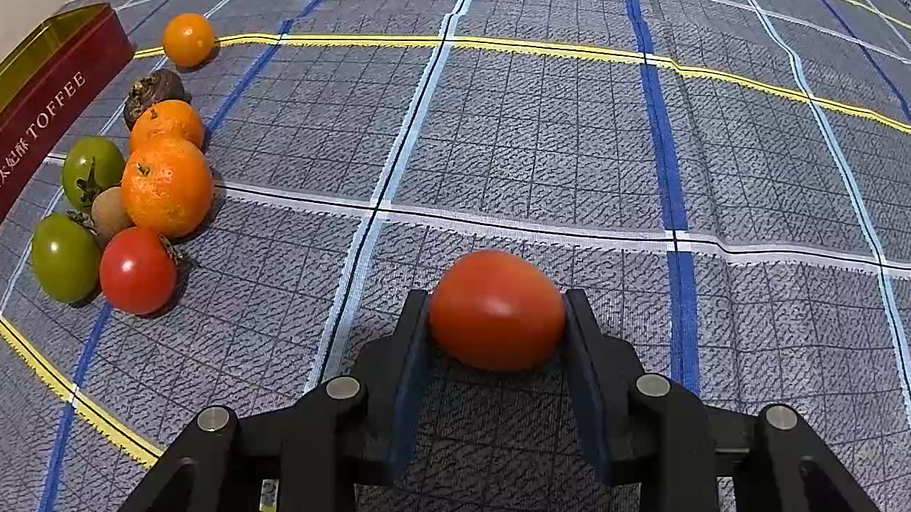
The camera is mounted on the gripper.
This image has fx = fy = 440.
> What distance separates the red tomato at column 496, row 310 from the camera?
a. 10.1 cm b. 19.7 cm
a.
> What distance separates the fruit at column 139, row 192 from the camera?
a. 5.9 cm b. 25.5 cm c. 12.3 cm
c.
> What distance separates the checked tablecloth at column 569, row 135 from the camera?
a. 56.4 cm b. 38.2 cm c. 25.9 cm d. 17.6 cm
d.
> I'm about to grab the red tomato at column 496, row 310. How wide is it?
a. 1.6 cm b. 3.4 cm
b.
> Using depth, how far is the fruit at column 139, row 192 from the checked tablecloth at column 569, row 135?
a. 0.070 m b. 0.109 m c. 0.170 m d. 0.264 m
c.
